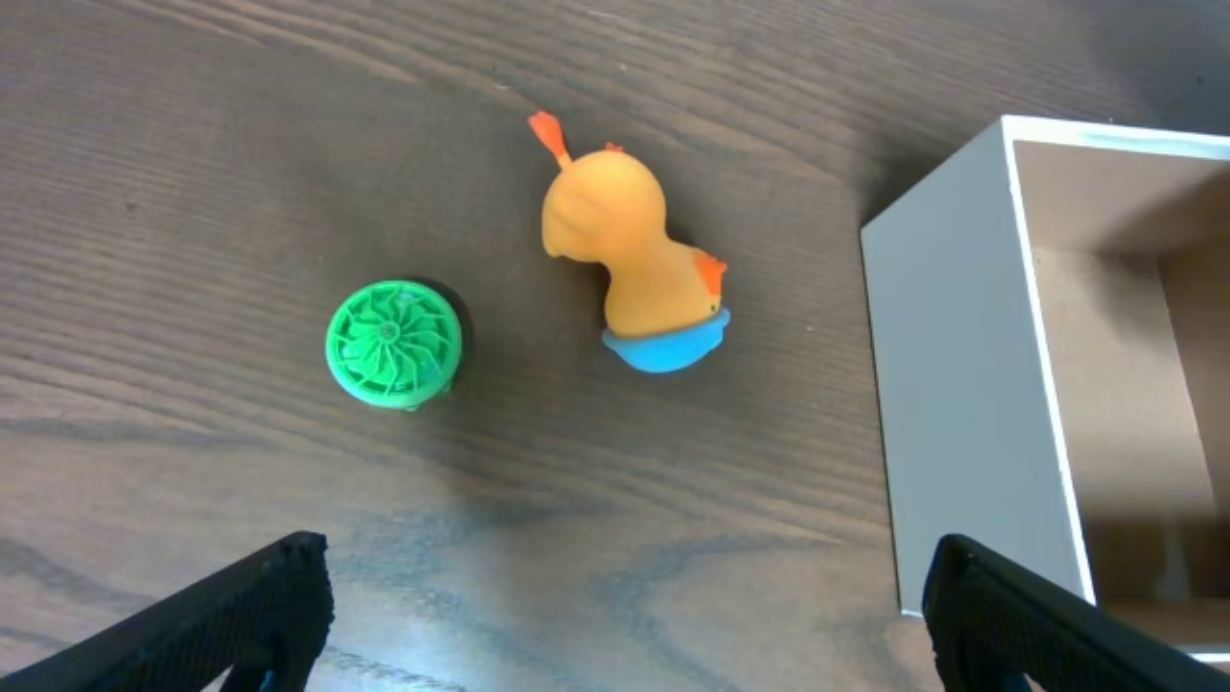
grip width for the green round toy at pixel (394,327): 5.1 centimeters.
the orange duck toy at pixel (604,208) depth estimate: 25.1 centimeters.
the green round toy at pixel (394,327) z-depth: 24.4 centimeters.
